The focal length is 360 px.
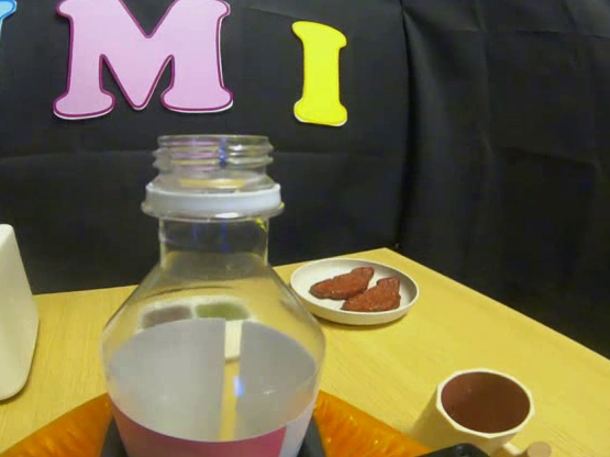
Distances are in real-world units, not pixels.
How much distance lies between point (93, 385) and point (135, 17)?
2.303 feet

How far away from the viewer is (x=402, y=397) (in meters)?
0.314

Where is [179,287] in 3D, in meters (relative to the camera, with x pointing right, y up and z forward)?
(-0.030, -0.016, 0.082)

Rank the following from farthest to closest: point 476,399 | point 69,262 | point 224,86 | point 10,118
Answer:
point 224,86 → point 69,262 → point 10,118 → point 476,399

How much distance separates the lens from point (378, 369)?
1.193ft

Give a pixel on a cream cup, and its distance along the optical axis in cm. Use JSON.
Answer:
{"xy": [484, 409], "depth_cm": 22.3}

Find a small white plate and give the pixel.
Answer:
(309, 287)

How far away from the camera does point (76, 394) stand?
0.263 meters

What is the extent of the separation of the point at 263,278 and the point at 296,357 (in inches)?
0.97

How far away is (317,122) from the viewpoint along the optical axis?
0.803 m

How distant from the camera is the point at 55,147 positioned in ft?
1.631

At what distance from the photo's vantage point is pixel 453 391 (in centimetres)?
22.6

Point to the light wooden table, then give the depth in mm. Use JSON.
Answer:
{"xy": [495, 336], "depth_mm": 428}

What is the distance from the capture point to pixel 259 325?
0.270ft

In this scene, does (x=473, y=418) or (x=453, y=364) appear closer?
(x=473, y=418)

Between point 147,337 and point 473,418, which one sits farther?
point 473,418

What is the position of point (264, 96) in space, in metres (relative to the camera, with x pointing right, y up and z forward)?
(-0.072, 0.320, 0.711)

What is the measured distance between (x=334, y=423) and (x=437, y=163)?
1.007 meters

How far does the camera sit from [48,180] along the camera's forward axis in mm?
502

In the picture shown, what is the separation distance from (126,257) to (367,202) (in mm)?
622

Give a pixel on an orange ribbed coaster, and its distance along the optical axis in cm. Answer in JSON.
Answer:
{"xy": [355, 435], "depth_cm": 9.6}
